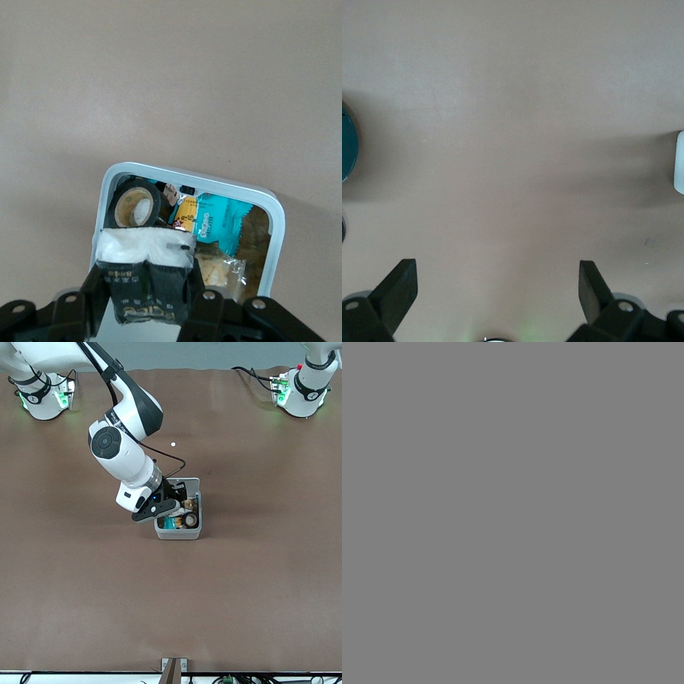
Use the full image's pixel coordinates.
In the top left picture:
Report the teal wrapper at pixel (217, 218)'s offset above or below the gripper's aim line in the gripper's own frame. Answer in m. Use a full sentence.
The up/down move of the end effector in its own frame that lines it up with the teal wrapper at pixel (217, 218) is 0.016 m up.
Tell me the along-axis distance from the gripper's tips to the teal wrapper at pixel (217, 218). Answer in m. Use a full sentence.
The along-axis distance from the fingertips to the teal wrapper at pixel (217, 218) works out to 0.058 m.
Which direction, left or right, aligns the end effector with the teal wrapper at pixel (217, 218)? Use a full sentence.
To bring the tool in line with the teal wrapper at pixel (217, 218), nudge it right.
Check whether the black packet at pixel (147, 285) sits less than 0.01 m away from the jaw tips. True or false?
false
